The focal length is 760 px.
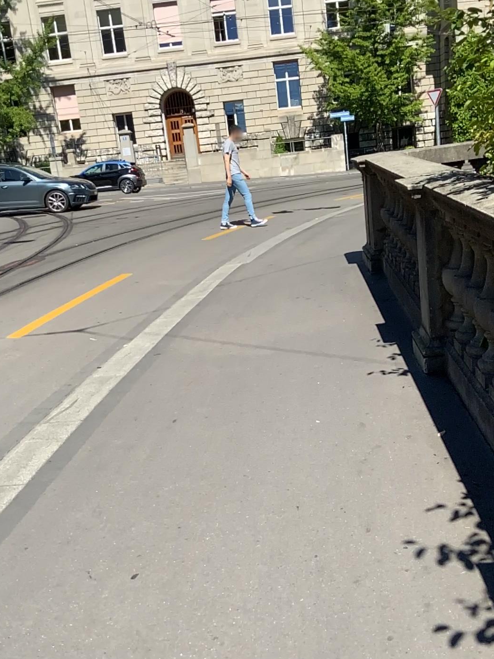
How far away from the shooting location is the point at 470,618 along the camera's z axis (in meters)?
2.12

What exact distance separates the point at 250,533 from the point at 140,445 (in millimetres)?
1207

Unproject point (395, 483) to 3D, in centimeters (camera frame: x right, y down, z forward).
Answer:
(61, 63, 302)

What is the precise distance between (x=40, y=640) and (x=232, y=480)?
1.13 m

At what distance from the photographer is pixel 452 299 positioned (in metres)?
4.03

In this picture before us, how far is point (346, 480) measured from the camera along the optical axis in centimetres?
312

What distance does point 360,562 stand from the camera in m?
2.50

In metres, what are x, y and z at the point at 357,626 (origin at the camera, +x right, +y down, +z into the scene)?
(0.32, 0.87, 2.17)

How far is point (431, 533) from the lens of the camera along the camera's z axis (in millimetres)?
2605

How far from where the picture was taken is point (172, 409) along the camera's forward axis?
4.31 meters

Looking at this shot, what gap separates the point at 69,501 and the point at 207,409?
1.12 metres

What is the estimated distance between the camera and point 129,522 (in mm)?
3020

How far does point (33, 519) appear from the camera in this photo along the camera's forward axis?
3.15m

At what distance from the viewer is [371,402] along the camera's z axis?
3981 millimetres

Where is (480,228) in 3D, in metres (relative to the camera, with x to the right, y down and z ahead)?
(0.99, -0.43, 3.19)
